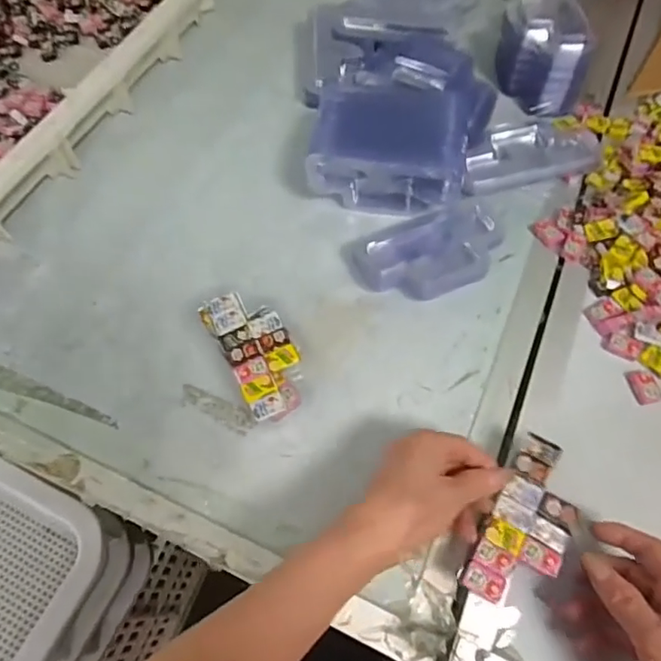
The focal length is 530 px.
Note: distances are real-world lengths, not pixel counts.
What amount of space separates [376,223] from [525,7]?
0.985 ft

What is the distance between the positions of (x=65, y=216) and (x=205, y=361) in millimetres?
235

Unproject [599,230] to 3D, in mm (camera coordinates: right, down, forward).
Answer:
(249, -92, 491)

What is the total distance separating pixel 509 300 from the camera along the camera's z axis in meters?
0.478

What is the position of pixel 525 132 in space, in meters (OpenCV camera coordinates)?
(0.205, -0.209, 0.559)

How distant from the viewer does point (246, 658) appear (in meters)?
0.281

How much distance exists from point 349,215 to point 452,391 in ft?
0.663

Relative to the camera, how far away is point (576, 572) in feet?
1.132

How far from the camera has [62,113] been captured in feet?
1.711

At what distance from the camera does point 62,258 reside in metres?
0.527

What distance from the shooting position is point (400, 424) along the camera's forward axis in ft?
1.398

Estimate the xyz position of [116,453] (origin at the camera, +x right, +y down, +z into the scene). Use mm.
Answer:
(-169, 97, 420)

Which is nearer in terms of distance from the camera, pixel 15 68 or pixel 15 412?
pixel 15 412

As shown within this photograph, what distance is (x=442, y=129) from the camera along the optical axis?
0.492 m

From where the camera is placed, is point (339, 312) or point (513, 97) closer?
point (339, 312)

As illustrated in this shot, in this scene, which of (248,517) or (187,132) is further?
(187,132)

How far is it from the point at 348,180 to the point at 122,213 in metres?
0.234

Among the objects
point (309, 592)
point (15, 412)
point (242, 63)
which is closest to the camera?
point (309, 592)

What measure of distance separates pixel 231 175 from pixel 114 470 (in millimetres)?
313

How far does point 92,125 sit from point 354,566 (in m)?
0.550

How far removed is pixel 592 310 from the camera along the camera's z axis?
470 mm

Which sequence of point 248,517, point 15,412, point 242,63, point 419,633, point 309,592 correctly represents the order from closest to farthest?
point 309,592
point 419,633
point 248,517
point 15,412
point 242,63

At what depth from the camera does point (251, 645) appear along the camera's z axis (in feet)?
0.933
